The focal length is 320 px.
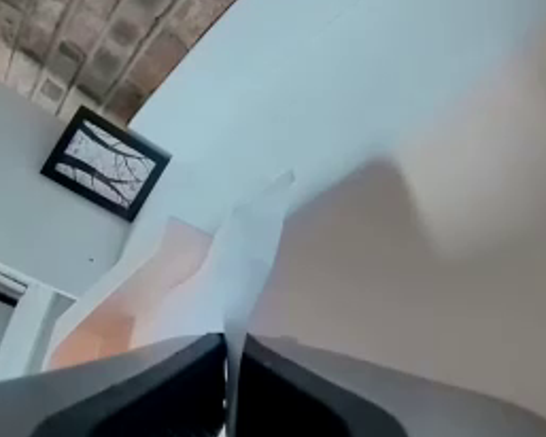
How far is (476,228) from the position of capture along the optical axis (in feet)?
0.393

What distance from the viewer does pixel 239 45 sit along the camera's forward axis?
1.027ft

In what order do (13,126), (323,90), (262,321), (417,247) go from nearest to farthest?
(417,247)
(262,321)
(323,90)
(13,126)

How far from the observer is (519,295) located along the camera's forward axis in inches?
3.89

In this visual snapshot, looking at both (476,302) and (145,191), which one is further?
(145,191)

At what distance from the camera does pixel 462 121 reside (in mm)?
143

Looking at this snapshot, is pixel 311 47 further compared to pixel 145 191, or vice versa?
pixel 145 191

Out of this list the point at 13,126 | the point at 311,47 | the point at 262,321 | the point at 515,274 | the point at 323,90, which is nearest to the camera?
the point at 515,274

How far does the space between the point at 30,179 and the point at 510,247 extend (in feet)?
1.605

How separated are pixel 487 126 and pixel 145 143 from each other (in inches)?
16.50

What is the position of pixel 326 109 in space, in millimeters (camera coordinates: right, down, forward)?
(41, -81, 230)

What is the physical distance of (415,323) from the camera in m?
0.122

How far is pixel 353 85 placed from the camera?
218 mm

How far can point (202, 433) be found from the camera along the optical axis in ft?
0.318

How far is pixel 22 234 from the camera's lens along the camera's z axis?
33.1cm

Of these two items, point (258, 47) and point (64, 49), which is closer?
point (258, 47)

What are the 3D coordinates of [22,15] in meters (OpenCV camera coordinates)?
(-0.366, -0.296, 0.327)

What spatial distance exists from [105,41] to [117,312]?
0.378 m

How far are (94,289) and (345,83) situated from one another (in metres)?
0.259

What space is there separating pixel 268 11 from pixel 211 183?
18.5 centimetres

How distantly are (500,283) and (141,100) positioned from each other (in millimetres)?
515

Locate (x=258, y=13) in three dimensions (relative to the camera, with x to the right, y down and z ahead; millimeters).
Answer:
(-11, -206, 283)

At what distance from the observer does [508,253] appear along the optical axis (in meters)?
0.107
